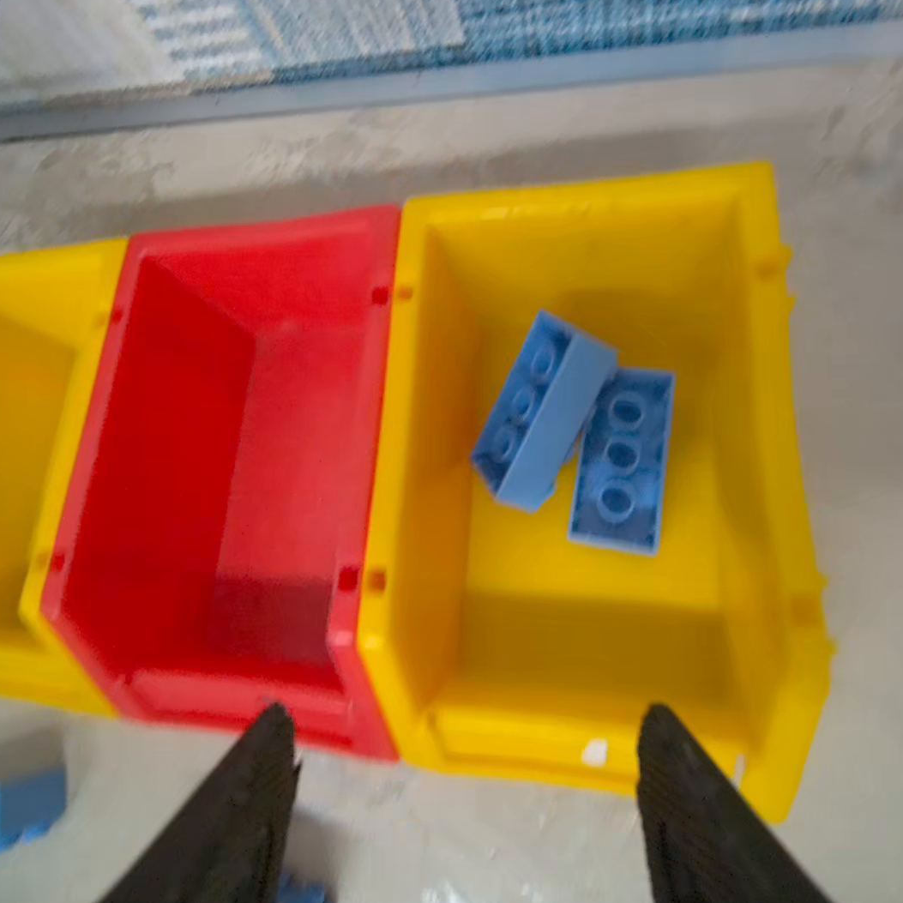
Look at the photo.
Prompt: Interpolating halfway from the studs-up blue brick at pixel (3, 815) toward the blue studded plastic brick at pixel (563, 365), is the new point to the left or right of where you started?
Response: right

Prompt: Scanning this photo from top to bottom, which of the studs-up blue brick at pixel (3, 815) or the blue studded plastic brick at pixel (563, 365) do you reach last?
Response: the studs-up blue brick

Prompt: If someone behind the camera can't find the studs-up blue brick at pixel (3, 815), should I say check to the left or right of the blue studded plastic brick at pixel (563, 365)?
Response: left

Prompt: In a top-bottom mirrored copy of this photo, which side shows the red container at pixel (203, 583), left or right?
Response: left

